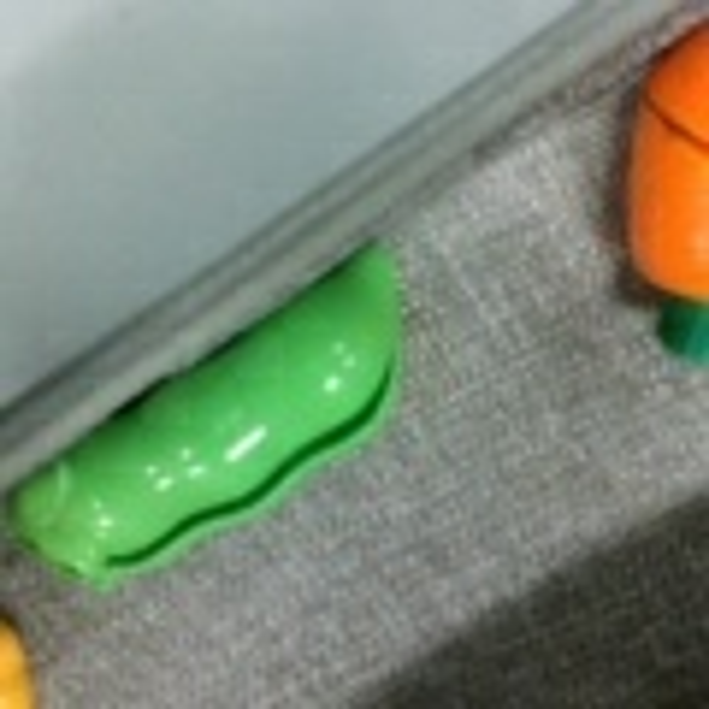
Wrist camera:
In this image, the depth of point x=522, y=91 is roughly 121 mm.
In this image, the depth of point x=576, y=62 is roughly 122 mm.
In this image, the depth of point x=97, y=516 is roughly 168 mm.
In this image, the depth of point x=327, y=635 is roughly 199 mm.
In this image, the depth of point x=499, y=239 is roughly 172 mm.
In this image, the depth of point x=652, y=629 is roughly 195 mm.
